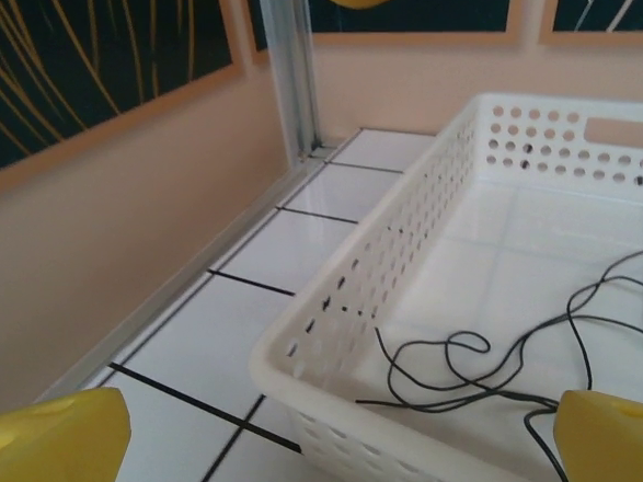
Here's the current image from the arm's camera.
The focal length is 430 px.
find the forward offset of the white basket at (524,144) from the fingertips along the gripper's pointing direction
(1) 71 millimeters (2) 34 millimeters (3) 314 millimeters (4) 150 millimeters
3
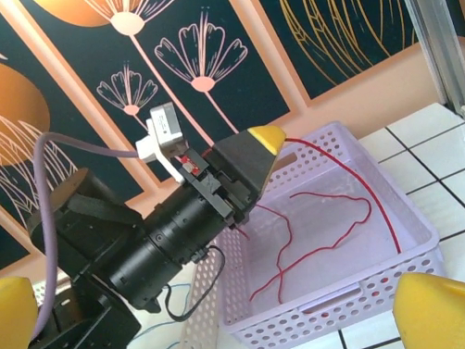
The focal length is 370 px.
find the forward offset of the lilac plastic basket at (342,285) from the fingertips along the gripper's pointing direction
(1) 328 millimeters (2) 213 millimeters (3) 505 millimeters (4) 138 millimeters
2
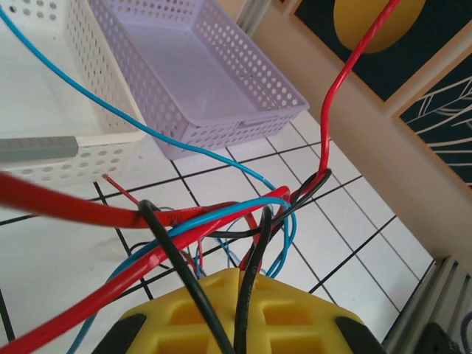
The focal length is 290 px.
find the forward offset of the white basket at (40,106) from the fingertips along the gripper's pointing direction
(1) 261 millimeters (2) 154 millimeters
1
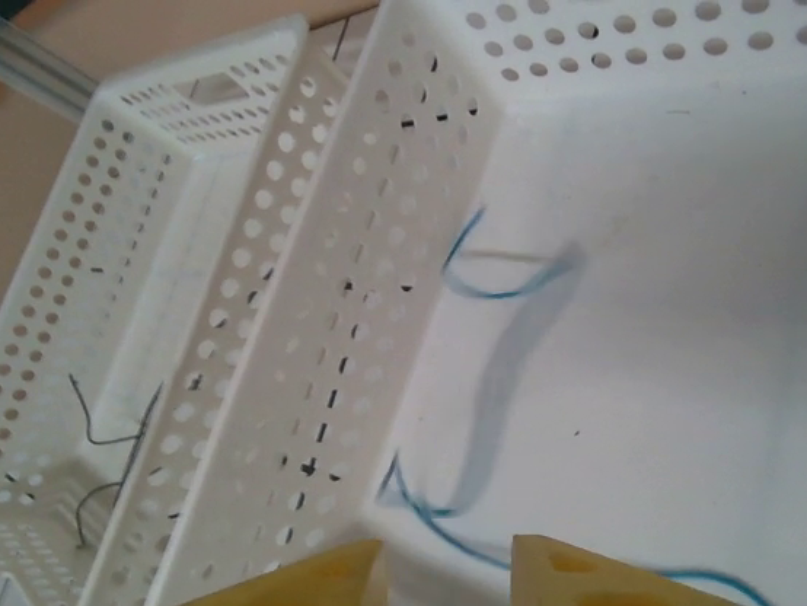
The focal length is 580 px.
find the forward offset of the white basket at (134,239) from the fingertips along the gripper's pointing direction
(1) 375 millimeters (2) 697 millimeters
1
